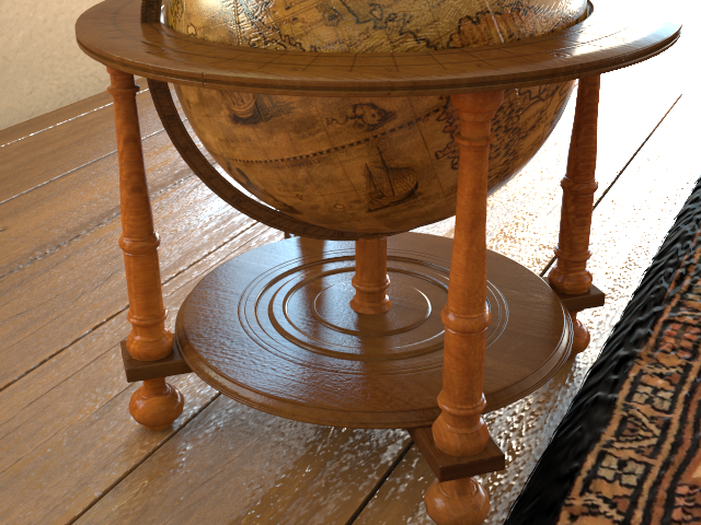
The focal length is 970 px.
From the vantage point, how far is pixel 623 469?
7.19 feet

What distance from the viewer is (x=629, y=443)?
228cm

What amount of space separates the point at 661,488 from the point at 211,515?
3.16 ft

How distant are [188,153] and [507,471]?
1009 mm

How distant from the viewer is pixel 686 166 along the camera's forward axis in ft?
13.2

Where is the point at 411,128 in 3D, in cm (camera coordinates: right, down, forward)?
(11, -25, 179)

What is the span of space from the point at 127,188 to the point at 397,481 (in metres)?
0.88

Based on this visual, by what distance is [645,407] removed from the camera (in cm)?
240

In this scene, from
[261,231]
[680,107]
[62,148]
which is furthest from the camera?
[680,107]

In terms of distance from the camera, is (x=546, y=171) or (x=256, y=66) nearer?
(x=256, y=66)

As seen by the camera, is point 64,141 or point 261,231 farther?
point 64,141

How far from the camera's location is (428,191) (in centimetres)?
192

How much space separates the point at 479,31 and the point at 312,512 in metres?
1.06

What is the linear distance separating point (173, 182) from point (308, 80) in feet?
8.03

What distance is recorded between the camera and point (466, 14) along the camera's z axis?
172cm

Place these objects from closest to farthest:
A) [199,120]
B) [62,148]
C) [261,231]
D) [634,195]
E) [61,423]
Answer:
1. [199,120]
2. [61,423]
3. [261,231]
4. [634,195]
5. [62,148]

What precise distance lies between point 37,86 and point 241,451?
309 centimetres

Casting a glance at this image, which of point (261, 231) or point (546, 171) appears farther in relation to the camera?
point (546, 171)

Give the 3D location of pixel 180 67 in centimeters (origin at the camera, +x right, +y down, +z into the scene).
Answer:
(-29, -33, 164)

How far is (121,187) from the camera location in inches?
83.0

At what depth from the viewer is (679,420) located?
2359 millimetres

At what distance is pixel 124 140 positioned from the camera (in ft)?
6.73

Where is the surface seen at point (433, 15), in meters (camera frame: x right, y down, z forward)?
(0.14, -0.43, 1.71)
